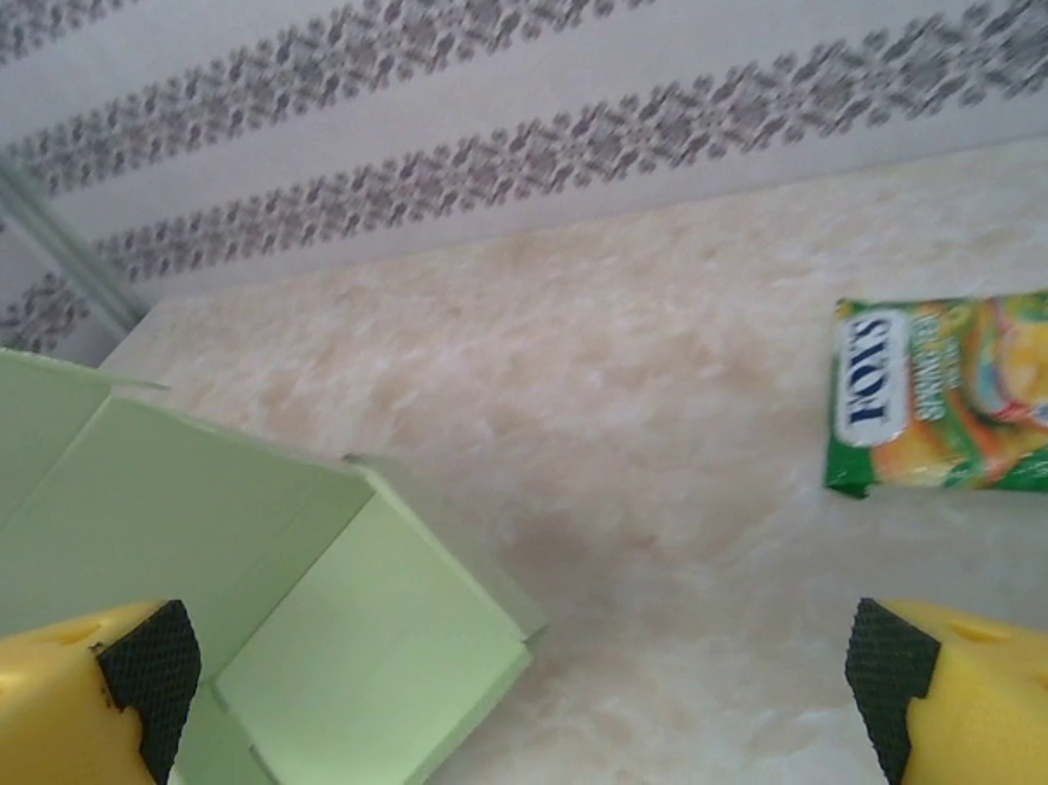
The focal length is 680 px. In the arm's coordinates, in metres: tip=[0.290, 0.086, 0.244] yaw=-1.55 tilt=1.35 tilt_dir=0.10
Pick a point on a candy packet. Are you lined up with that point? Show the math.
Candy packet: at (953, 388)
Spot straight below the gripper: below the image
Gap right in the image ≈ 0.153 m
Gap up in the image ≈ 0.203 m
Image right, in the arm's axes = (cos(yaw), sin(yaw)) = (cos(-1.55), sin(-1.55)) = (0.021, -1.000)
Image up, in the arm's axes = (-sin(yaw), cos(yaw)) = (1.000, 0.021)
Move = gap right × image right + gap up × image up = 0.153 × (0.021, -1.000) + 0.203 × (1.000, 0.021) = (0.206, -0.149) m
Target = tip + move = (0.290, 0.086) + (0.206, -0.149) = (0.496, -0.063) m
Length of the move = √(0.206² + (-0.149)²) = 0.254 m
Lined up (within 0.02 m)? 0.254 ≥ 0.02, so no
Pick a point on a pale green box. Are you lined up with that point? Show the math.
Pale green box: at (365, 637)
Spot straight below the gripper: below the image
Gap right in the image ≈ -0.135 m
Gap up in the image ≈ 0.111 m
Image right, in the arm's axes = (cos(yaw), sin(yaw)) = (cos(-1.55), sin(-1.55)) = (0.021, -1.000)
Image up, in the arm's axes = (-sin(yaw), cos(yaw)) = (1.000, 0.021)
Move = gap right × image right + gap up × image up = -0.135 × (0.021, -1.000) + 0.111 × (1.000, 0.021) = (0.108, 0.137) m
Target = tip + move = (0.290, 0.086) + (0.108, 0.137) = (0.398, 0.223) m
Length of the move = √(0.108² + 0.137²) = 0.174 m
Lined up (within 0.02 m)? 0.174 ≥ 0.02, so no
